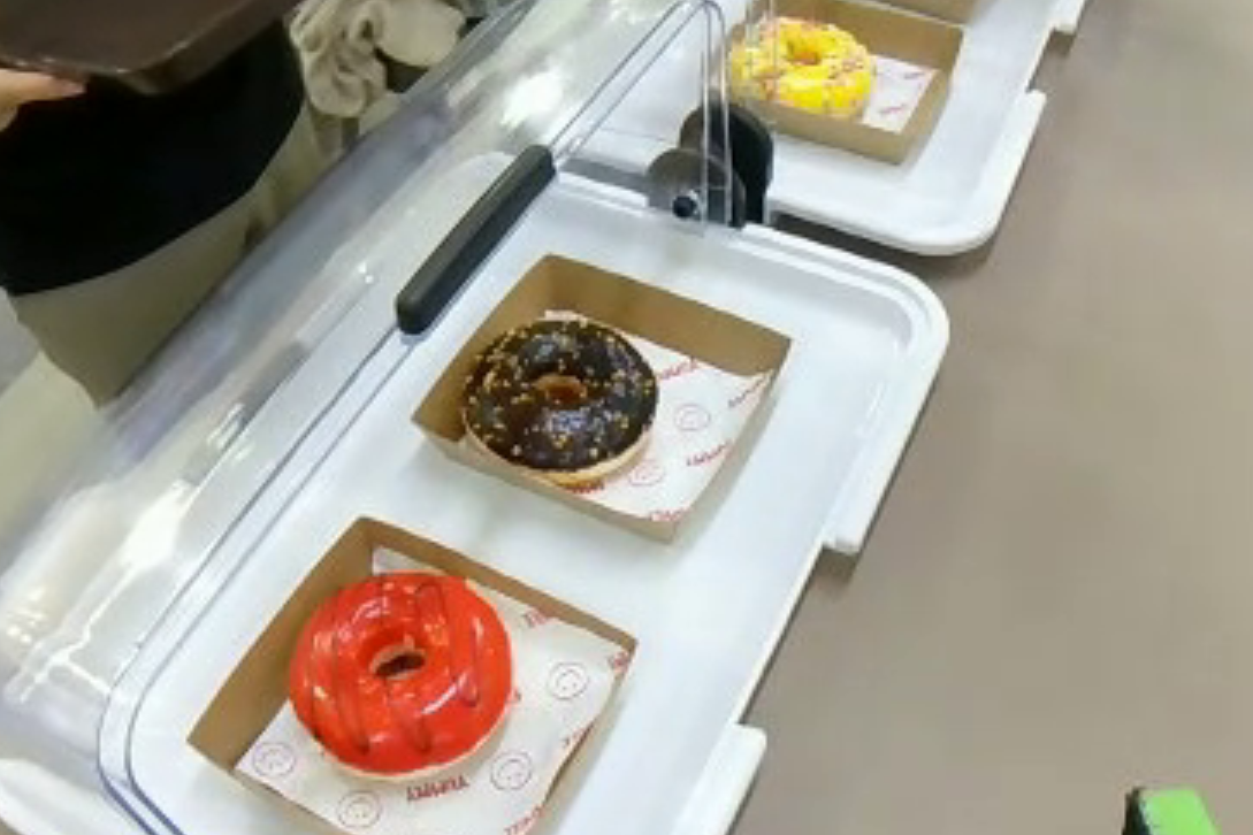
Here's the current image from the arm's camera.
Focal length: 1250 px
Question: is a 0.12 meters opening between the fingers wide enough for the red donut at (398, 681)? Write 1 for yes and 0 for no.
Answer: 1

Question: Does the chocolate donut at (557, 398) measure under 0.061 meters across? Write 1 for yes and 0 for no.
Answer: 0

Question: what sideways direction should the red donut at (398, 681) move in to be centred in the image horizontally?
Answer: right

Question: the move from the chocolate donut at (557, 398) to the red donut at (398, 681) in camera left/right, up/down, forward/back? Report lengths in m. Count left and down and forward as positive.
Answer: +0.056, +0.119, -0.101

